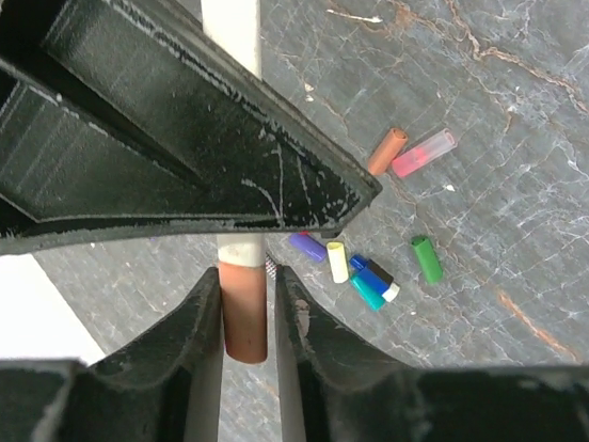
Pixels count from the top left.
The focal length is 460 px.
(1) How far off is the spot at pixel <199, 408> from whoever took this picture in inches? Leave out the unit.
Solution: 2.8
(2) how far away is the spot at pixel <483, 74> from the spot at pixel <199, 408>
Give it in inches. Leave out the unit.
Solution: 9.6
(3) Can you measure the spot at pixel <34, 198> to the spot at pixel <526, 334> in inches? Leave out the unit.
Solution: 12.5
